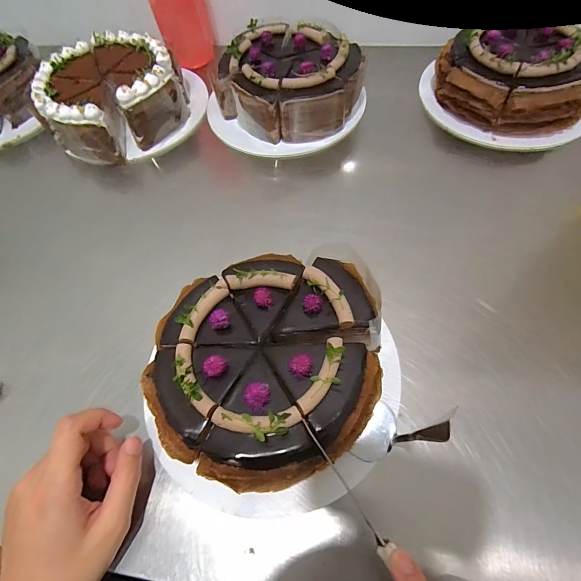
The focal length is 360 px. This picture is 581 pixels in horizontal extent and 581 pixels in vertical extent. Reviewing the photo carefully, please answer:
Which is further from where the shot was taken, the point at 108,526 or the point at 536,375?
the point at 536,375

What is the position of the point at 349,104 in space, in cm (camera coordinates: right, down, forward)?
(7.3, -22.9, 44.3)

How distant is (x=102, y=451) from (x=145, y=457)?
0.103ft

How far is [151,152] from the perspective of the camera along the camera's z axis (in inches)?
18.40

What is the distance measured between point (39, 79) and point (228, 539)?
1.795 ft

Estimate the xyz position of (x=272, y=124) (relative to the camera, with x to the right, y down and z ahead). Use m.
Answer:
(-0.021, -0.198, 0.429)

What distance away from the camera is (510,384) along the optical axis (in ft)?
1.432

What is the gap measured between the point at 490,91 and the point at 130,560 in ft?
1.812

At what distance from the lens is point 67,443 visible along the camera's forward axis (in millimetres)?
233

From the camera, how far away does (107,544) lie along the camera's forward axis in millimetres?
230

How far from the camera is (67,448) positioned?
0.231m

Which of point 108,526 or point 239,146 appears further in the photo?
point 239,146

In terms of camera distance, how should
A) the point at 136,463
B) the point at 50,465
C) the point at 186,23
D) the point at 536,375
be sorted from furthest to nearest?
the point at 186,23, the point at 536,375, the point at 136,463, the point at 50,465

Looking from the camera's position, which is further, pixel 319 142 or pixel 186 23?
pixel 186 23

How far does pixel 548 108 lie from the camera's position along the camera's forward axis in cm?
39.4

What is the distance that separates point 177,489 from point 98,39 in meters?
0.554

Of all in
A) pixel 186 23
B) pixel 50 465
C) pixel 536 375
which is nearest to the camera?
pixel 50 465

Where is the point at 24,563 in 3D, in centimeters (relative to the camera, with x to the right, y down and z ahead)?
(-15.7, 16.1, 21.2)

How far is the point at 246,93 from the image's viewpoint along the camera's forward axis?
0.418 metres

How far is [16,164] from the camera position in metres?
0.486

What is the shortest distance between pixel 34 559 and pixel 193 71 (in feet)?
1.976

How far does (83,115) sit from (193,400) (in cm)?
36.3

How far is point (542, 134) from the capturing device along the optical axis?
0.415 metres
